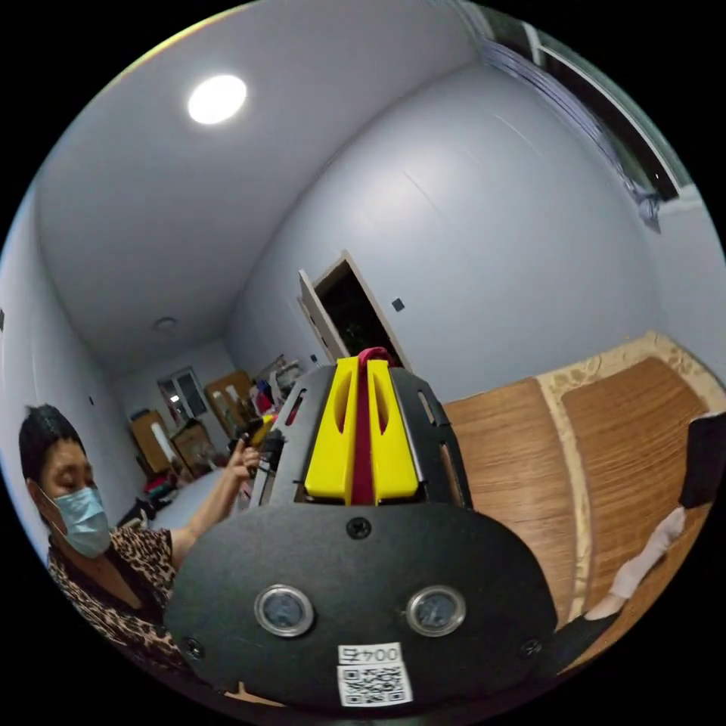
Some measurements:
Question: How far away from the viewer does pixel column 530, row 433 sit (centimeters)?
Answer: 83.5

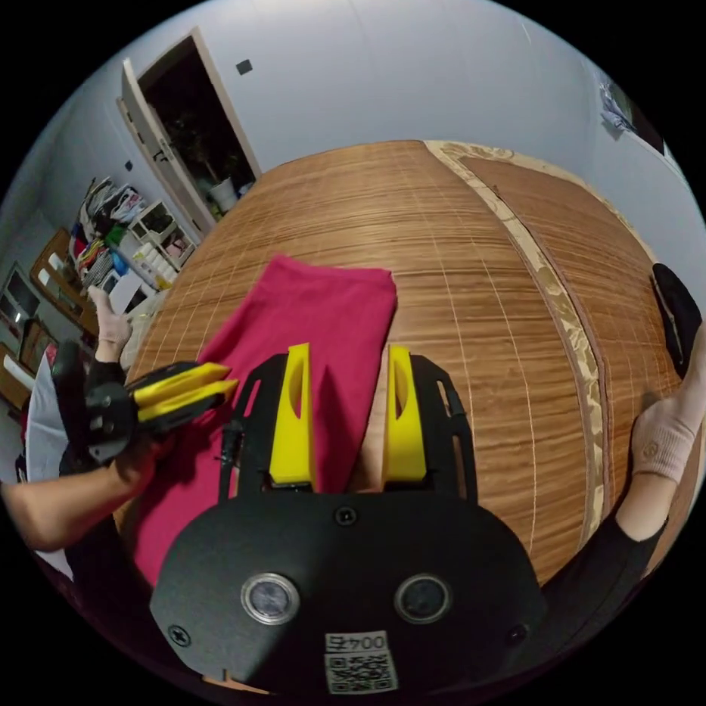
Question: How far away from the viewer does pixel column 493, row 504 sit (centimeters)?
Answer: 16.0

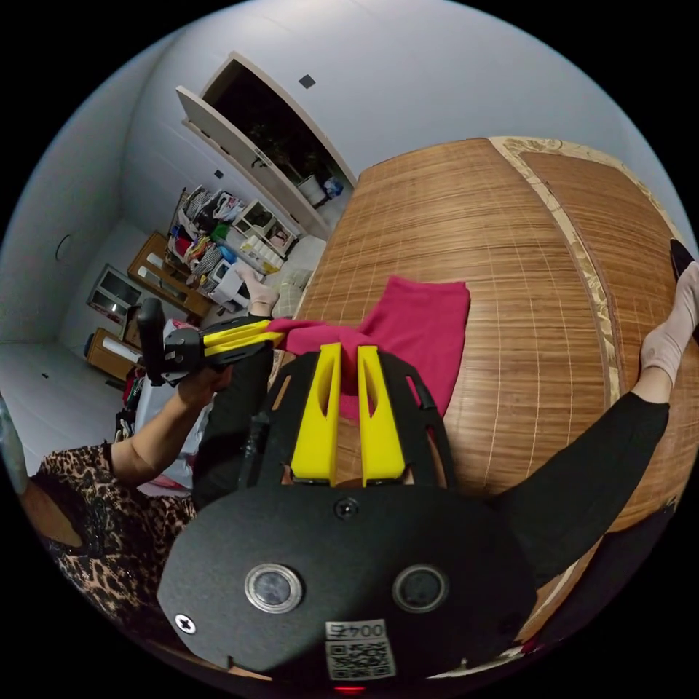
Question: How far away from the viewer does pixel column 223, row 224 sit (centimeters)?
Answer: 227.8

